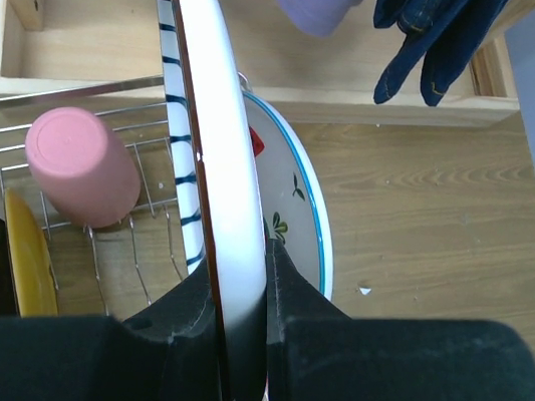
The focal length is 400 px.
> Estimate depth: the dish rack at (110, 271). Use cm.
I'd say 37 cm.
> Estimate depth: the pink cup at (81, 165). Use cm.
I'd say 26 cm.
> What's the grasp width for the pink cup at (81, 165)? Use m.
Probably around 0.06 m.
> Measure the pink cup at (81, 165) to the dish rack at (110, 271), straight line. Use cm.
I'd say 15 cm.
